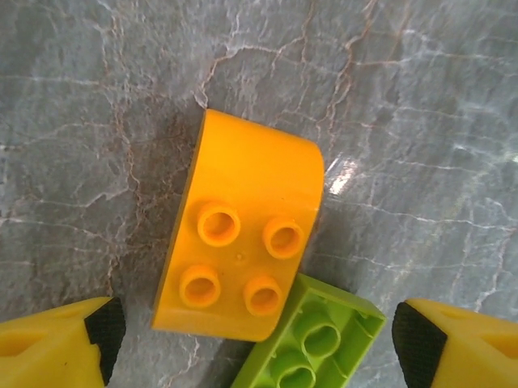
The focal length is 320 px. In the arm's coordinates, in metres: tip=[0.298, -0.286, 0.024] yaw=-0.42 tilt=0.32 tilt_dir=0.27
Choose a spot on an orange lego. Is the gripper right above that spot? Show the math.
Orange lego: at (247, 259)
Where the gripper would land: (259, 312)
Error right in the image: about -0.004 m
Error up in the image: about 0.022 m
Image right, in the arm's axes = (cos(yaw), sin(yaw)) = (cos(-0.42), sin(-0.42)) = (0.913, -0.408)
Image up, in the arm's axes = (-sin(yaw), cos(yaw)) = (0.408, 0.913)
Move = error right * image right + error up * image up = -0.004 * (0.913, -0.408) + 0.022 * (0.408, 0.913) = (0.005, 0.022) m
Target = tip + move = (0.298, -0.286) + (0.005, 0.022) = (0.303, -0.264) m
Length of the move = sqrt(0.005^2 + 0.022^2) = 0.023 m
Lined up (within 0.02 m)? 0.023 >= 0.02, so no
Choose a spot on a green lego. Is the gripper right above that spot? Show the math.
Green lego: at (312, 347)
Where the gripper would land: (259, 312)
Error right in the image: about 0.017 m
Error up in the image: about -0.016 m
Image right, in the arm's axes = (cos(yaw), sin(yaw)) = (cos(-0.42), sin(-0.42)) = (0.913, -0.408)
Image up, in the arm's axes = (-sin(yaw), cos(yaw)) = (0.408, 0.913)
Move = error right * image right + error up * image up = 0.017 * (0.913, -0.408) + (-0.016) * (0.408, 0.913) = (0.009, -0.022) m
Target = tip + move = (0.298, -0.286) + (0.009, -0.022) = (0.307, -0.308) m
Length of the move = sqrt(0.009^2 + (-0.022)^2) = 0.024 m
Lined up (within 0.02 m)? 0.024 >= 0.02, so no
